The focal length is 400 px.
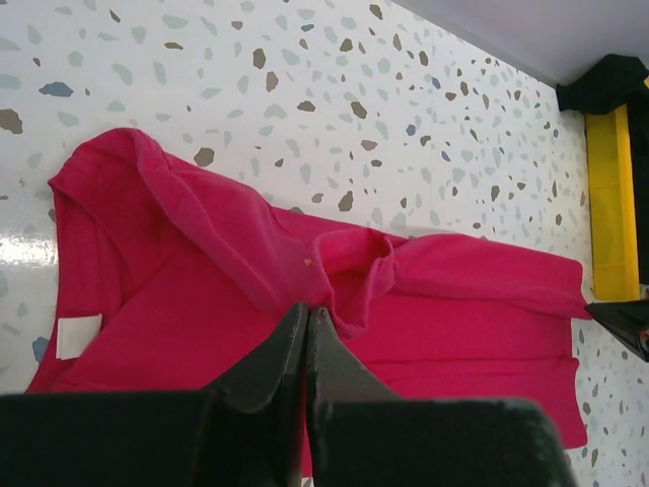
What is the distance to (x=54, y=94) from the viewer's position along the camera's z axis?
0.28m

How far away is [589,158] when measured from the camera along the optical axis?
0.63 meters

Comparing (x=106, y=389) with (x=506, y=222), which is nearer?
(x=106, y=389)

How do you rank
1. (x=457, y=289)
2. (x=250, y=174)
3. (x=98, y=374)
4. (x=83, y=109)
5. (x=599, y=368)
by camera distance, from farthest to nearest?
(x=599, y=368)
(x=457, y=289)
(x=250, y=174)
(x=83, y=109)
(x=98, y=374)

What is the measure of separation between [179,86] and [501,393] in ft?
1.51

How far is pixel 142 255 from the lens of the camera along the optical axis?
29.2 cm

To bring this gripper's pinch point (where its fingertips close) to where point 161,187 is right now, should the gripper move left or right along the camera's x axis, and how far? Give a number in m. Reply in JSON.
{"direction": "left", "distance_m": 0.107}

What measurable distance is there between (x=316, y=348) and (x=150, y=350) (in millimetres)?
228

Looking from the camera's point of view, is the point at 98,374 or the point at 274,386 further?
the point at 98,374

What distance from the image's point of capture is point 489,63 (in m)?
0.54

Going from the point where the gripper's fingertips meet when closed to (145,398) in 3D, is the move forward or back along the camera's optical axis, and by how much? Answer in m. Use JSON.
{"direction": "back", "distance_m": 0.115}

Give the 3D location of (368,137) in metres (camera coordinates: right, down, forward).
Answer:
(0.040, -0.115, 0.416)

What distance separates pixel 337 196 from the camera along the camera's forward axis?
389mm

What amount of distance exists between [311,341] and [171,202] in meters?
0.20

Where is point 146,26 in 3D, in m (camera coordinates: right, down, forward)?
(-0.149, -0.178, 0.316)

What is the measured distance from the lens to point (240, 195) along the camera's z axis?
29.5 cm

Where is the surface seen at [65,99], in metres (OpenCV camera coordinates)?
(-0.192, -0.106, 0.283)

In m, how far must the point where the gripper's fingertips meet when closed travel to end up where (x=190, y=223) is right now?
0.15

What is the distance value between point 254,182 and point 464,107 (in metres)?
0.31

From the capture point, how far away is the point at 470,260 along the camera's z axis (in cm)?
42.8

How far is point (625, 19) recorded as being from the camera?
51.4 cm

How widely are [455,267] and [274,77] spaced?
262 mm

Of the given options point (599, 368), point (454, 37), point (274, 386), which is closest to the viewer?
point (274, 386)

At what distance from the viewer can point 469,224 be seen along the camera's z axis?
1.565ft

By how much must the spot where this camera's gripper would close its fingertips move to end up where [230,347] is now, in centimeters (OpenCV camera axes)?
(-7.0, 5.4, 16.0)

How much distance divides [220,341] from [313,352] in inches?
9.01

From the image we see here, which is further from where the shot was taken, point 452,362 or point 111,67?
point 452,362
